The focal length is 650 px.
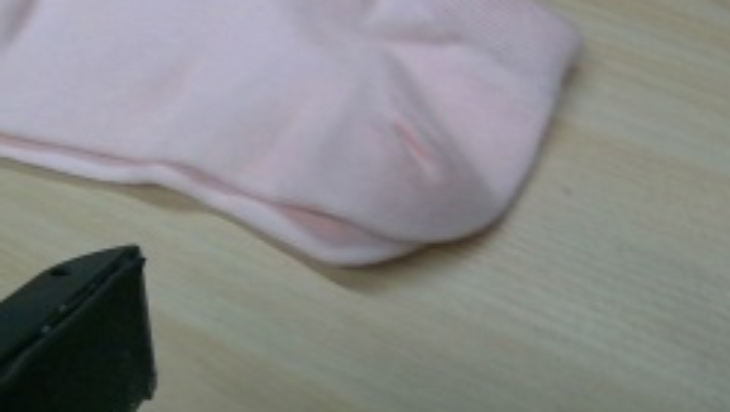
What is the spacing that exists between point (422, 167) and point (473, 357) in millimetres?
46

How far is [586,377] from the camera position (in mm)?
125

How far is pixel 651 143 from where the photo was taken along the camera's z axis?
14.9cm

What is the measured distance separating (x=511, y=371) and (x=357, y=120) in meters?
0.07

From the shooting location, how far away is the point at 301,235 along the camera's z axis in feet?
0.49

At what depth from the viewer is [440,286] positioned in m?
0.14

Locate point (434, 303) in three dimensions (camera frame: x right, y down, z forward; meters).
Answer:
(0.015, 0.021, 0.136)

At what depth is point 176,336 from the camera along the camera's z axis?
0.14 meters

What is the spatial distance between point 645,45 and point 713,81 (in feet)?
0.06

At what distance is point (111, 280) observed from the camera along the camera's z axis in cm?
7.8

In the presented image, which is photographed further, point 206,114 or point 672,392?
point 206,114

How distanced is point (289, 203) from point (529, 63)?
0.227 feet

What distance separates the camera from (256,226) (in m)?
0.15

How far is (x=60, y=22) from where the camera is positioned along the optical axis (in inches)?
7.55

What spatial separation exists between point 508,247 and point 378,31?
72mm

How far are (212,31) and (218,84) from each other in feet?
0.07

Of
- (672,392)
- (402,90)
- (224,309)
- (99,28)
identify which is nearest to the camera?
(672,392)

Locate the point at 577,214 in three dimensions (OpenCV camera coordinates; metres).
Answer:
(0.048, 0.002, 0.142)

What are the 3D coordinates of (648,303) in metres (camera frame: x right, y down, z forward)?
(0.059, 0.021, 0.131)

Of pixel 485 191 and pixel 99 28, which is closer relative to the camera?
pixel 485 191

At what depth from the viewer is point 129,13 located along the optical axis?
0.19 m

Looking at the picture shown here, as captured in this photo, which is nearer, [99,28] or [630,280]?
[630,280]

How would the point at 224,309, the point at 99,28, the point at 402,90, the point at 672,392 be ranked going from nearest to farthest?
1. the point at 672,392
2. the point at 224,309
3. the point at 402,90
4. the point at 99,28
